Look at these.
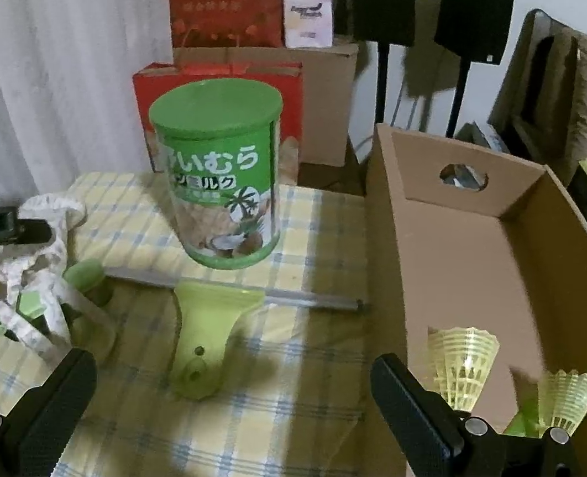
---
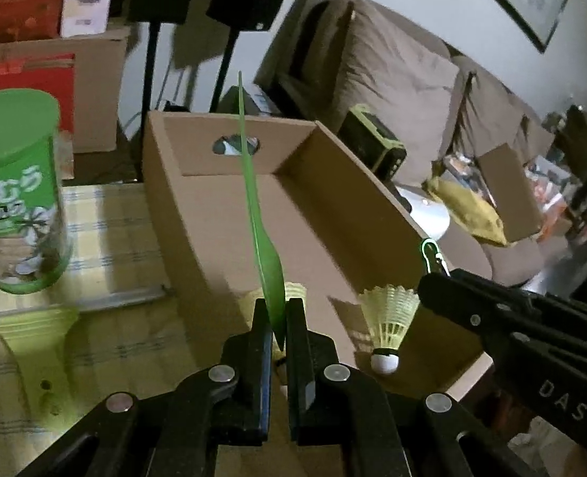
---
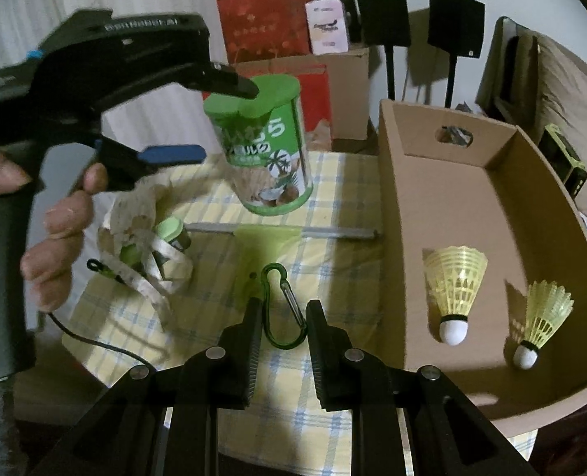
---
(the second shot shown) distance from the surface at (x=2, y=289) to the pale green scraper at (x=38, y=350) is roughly 8.8 centimetres
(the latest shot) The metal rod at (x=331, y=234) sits 27.2 centimetres from the camera.
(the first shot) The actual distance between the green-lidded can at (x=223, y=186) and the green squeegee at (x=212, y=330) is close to 10.6 centimetres.
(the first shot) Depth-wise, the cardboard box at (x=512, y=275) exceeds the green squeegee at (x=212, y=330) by 8.3 centimetres.
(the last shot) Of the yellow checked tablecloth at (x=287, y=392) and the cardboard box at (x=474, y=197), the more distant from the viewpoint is the cardboard box.
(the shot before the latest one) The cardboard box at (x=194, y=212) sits 23.1 centimetres from the camera.
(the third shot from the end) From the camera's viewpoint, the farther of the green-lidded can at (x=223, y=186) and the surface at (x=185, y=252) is the surface at (x=185, y=252).
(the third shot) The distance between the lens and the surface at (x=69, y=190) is 8.1 centimetres.
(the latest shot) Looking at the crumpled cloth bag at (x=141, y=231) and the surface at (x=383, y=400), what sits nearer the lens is the surface at (x=383, y=400).
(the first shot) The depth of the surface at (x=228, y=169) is 23.3 centimetres.
